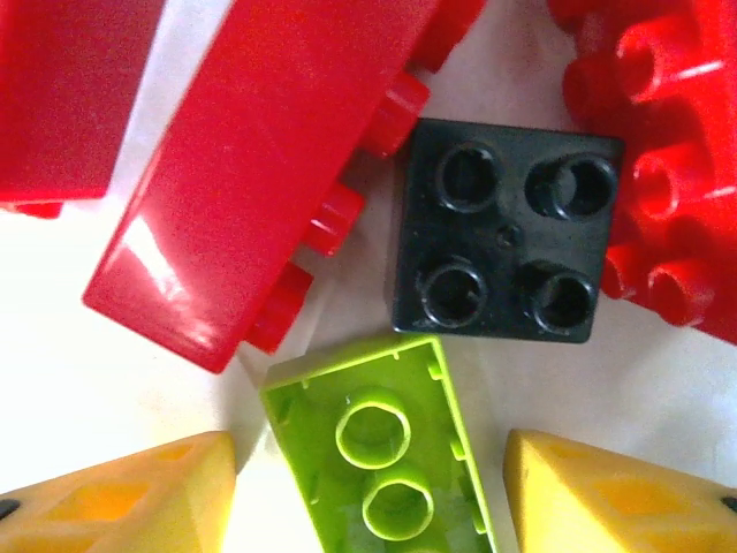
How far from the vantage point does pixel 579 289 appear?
0.064m

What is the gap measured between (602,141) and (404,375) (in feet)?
0.169

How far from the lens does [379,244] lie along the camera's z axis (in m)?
0.085

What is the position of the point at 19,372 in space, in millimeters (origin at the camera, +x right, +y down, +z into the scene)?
(-68, 18, 87)

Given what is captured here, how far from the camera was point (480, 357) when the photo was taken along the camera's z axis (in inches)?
3.54

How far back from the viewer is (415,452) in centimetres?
9.0

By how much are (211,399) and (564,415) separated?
7.2 cm

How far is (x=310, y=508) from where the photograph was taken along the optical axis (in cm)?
8.2

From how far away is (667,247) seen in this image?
65 mm

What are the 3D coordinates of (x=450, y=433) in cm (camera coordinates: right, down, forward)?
(1.6, 3.0, 8.8)

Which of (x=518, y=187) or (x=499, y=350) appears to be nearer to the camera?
(x=518, y=187)

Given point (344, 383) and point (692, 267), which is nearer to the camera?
point (692, 267)

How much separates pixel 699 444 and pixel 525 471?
0.044 meters

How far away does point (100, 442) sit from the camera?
0.297ft

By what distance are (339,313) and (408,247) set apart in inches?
1.03

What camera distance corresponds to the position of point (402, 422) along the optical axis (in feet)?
0.270

